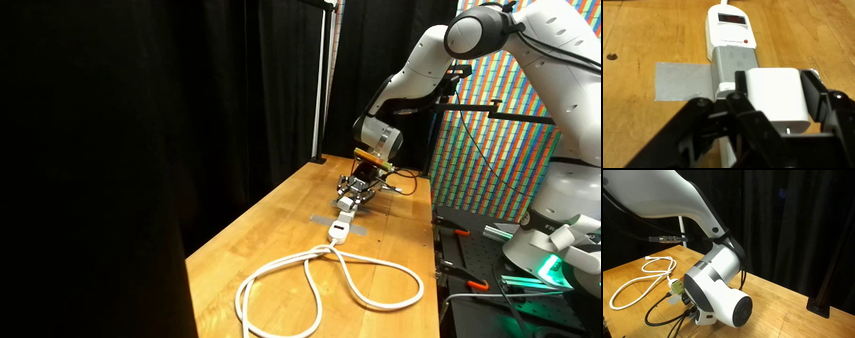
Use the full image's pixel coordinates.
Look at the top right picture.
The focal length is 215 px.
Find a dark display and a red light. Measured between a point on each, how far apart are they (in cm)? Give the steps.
Dark display: at (731, 18), depth ≈ 24.0 cm
Red light: at (746, 41), depth ≈ 22.8 cm
Difference across the image ≈ 3.1 cm
Depth difference = 24.0 - 22.8 = 1.2 cm
Straight-line distance = √(difference across the image² + depth difference²) = √(3.1² + 1.2²) = 3.3 cm
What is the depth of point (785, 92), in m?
0.144
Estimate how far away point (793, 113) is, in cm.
13.6
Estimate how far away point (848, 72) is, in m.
0.287
